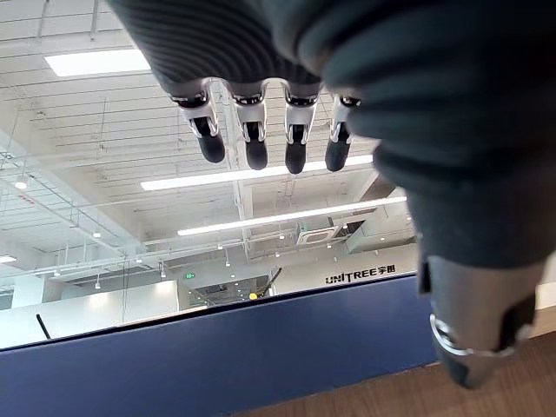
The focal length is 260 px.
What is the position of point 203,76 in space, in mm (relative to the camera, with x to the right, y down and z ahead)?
(-23, -39, 75)

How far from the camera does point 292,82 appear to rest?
9.2cm

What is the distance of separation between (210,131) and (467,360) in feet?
0.464

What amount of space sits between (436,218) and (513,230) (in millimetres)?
12

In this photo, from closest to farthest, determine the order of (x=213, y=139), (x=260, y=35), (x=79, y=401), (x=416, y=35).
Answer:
(x=416, y=35), (x=260, y=35), (x=79, y=401), (x=213, y=139)

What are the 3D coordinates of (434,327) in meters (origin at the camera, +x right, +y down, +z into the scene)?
(0.041, 0.031, 0.073)

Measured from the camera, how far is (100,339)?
0.124 m

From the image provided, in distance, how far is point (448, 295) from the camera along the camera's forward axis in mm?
62

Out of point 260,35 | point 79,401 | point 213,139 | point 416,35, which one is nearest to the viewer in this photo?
point 416,35

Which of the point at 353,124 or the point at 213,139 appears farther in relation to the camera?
the point at 213,139

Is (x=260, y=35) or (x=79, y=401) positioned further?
(x=79, y=401)

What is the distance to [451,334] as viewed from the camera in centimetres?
6.8

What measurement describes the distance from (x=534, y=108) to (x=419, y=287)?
48 millimetres

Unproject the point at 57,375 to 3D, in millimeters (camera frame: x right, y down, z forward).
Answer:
(-101, 71, 115)

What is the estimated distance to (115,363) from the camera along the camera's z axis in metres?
0.117

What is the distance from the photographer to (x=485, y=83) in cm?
3.8

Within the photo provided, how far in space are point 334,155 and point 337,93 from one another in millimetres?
120

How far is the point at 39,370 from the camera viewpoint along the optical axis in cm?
11.7

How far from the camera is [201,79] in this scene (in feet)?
0.248

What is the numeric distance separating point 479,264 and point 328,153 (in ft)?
0.464

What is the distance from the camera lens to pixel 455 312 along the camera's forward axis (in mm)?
63

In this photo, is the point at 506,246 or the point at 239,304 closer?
the point at 506,246
